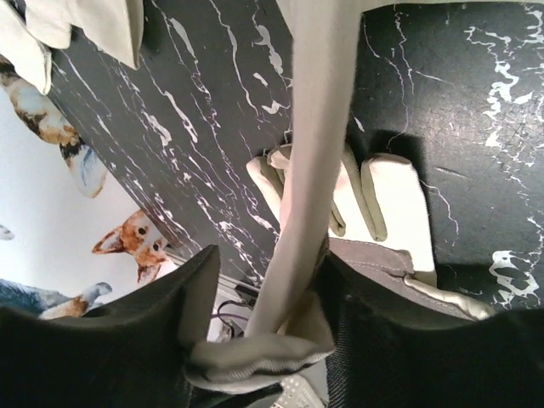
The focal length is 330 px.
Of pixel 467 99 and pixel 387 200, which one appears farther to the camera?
pixel 387 200

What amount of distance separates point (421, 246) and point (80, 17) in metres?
0.300

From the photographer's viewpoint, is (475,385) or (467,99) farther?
(467,99)

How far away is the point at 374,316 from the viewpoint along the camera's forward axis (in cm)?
7.1

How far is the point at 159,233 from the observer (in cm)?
69.4

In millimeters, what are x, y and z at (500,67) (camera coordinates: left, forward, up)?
(-92, 133, 57)

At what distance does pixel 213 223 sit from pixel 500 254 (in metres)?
0.316

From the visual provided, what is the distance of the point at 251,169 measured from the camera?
271 mm

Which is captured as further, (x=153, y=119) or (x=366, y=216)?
(x=153, y=119)

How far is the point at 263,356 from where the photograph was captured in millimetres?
97

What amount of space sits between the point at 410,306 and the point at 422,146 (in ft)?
0.404

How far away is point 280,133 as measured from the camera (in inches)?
9.34

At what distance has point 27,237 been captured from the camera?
1.706ft

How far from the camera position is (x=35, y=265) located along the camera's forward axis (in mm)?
532

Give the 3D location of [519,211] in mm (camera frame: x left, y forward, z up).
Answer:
(-129, 172, -2)

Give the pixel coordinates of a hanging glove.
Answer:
(309,153)

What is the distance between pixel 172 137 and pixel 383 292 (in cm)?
29.0

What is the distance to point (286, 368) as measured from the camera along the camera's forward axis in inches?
3.96
